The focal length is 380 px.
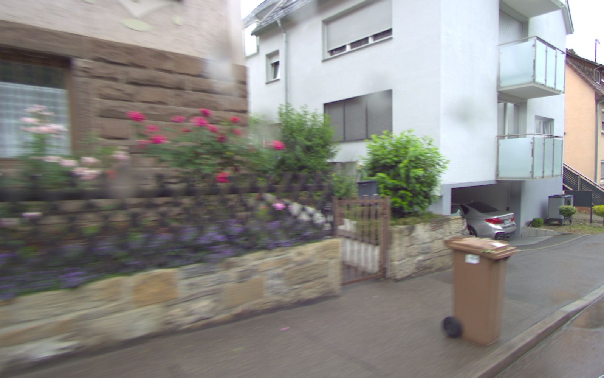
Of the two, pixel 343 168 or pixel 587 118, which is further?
pixel 587 118

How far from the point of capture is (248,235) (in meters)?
3.86

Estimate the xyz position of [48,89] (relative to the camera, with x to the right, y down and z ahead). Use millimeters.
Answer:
(-2973, -1126, 4476)

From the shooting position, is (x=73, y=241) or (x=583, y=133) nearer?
(x=73, y=241)

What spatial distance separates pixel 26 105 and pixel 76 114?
49 cm

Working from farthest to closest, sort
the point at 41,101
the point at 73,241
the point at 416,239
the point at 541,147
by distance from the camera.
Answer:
the point at 541,147 > the point at 416,239 > the point at 41,101 > the point at 73,241

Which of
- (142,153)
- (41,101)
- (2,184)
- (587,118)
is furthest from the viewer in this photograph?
(587,118)

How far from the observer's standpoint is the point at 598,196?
54.8ft

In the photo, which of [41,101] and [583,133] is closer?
[41,101]

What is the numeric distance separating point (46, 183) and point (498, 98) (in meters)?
12.2

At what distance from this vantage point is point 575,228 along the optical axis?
12723mm

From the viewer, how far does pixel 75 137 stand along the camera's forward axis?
4.64 meters

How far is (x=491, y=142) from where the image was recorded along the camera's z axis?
37.9 ft

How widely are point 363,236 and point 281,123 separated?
352cm

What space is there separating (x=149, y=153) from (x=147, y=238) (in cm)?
90

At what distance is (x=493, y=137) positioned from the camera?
38.2 ft

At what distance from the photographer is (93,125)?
462 cm

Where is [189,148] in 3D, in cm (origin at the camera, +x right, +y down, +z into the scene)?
(-125, -43, 421)

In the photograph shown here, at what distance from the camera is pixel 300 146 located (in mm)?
7914

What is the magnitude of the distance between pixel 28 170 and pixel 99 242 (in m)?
1.13

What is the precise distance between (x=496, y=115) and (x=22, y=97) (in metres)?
11.9

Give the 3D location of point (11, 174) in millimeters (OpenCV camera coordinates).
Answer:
(-2550, -119, 3343)

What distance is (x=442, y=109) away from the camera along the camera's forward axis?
9690 mm
